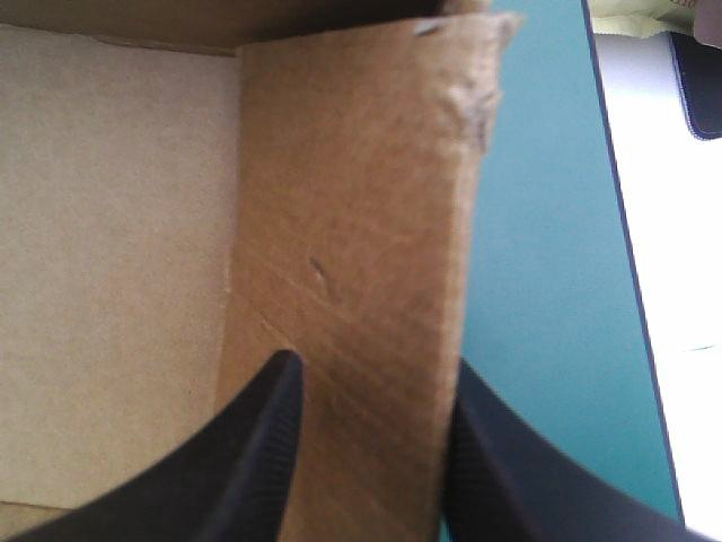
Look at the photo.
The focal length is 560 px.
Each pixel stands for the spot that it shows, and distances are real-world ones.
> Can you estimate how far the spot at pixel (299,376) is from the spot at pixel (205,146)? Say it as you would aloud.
fourteen centimetres
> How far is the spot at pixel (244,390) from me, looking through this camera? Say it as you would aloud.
ten centimetres
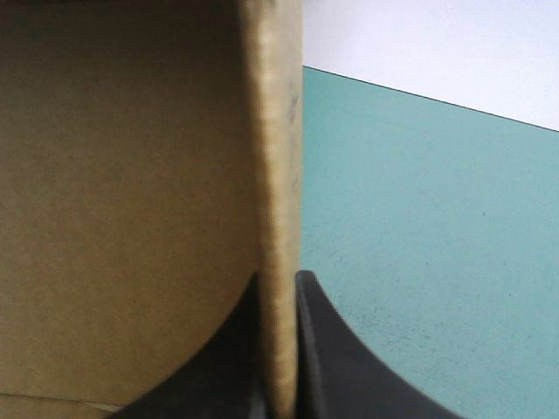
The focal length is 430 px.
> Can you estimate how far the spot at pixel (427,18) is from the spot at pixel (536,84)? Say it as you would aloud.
fifteen centimetres
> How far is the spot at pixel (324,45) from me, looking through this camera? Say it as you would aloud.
fifty-six centimetres
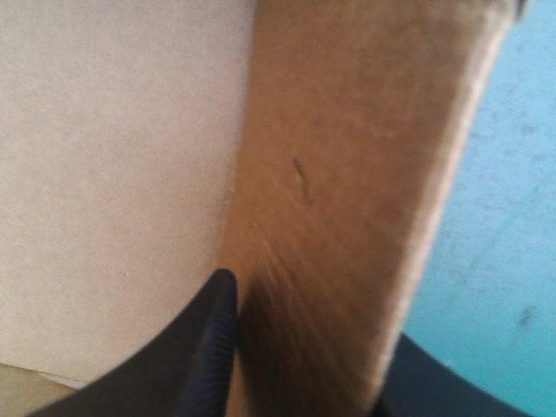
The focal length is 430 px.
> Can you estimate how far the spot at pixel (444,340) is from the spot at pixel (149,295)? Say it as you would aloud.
twelve centimetres
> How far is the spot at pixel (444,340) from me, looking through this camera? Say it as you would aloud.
eighteen centimetres
